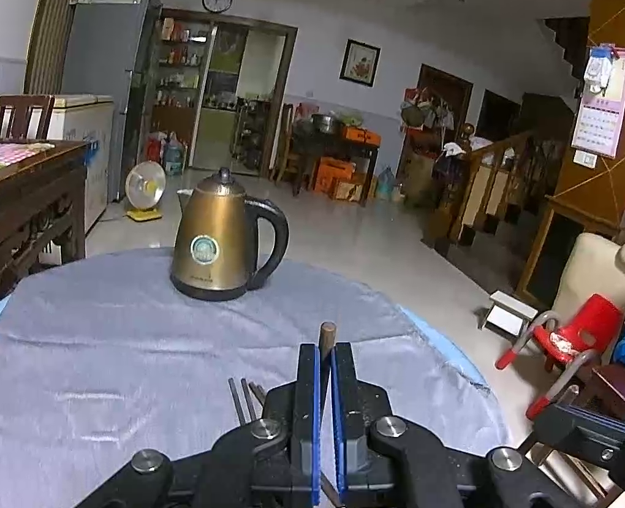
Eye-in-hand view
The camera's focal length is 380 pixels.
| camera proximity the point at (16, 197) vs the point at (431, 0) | The point at (16, 197). |
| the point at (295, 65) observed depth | 4.396 m. |
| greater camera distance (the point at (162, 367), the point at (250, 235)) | The point at (250, 235). |
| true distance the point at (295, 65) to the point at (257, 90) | 0.622 m. |
